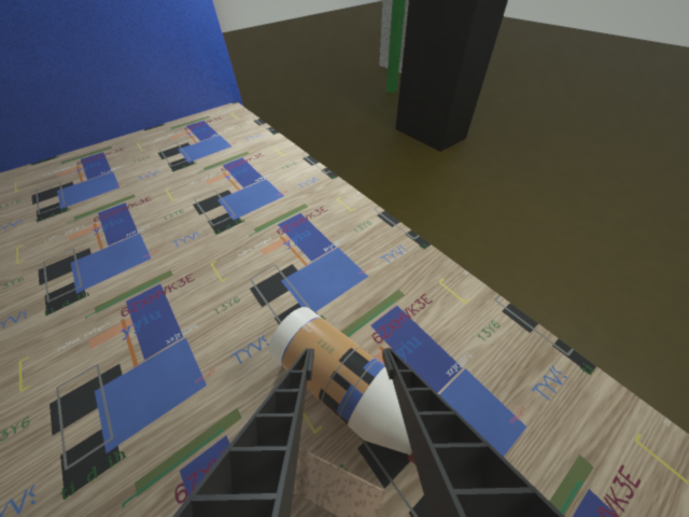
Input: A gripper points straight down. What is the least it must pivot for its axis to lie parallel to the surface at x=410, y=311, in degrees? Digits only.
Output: 90
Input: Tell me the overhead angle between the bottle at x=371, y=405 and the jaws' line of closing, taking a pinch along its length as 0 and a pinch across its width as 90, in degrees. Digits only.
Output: 40
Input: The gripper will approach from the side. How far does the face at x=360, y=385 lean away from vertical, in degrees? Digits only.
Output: 81
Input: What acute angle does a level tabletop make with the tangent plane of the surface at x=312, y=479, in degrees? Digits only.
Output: 0
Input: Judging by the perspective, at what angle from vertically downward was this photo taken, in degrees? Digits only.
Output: 40
